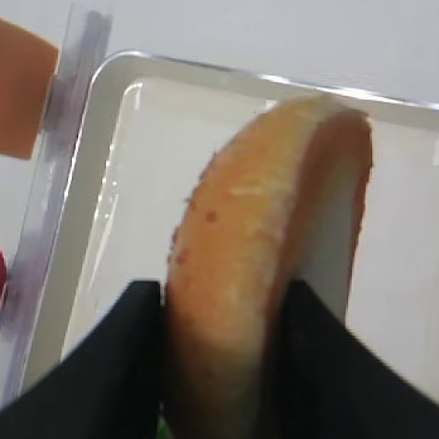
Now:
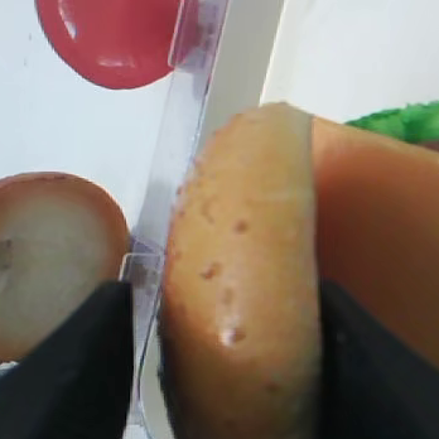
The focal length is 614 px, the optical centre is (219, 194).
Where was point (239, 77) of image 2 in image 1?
[44, 344]
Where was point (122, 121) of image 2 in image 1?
out of view
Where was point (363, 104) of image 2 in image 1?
hidden
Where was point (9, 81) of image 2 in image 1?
out of view
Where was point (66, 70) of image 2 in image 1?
out of view
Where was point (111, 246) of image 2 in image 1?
out of view
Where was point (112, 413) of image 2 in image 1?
on the gripper
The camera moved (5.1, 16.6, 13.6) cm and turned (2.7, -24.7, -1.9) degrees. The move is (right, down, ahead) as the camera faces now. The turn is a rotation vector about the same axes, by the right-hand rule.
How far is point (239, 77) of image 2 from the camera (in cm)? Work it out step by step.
In image 1: (44, 344)
Lens distortion: small
Without the rotation = (44, 344) rotated by (-2.7, 24.7, 1.9) degrees = (308, 369)
Parallax in y = 369 − 77 = 292 px
Pixels from centre = 369 − 194 = 175 px
Depth = (focal length × move down − pixels from centre × move ahead) / parallax = (614 × 16.6 − 175 × 13.6) / 292 = (10192.4 − 2380) / 292 = 7812.4 / 292 = 26.8 cm
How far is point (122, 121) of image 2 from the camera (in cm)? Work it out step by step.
In image 1: out of view, so can't triangulate
Depth ≈ 36.7 cm
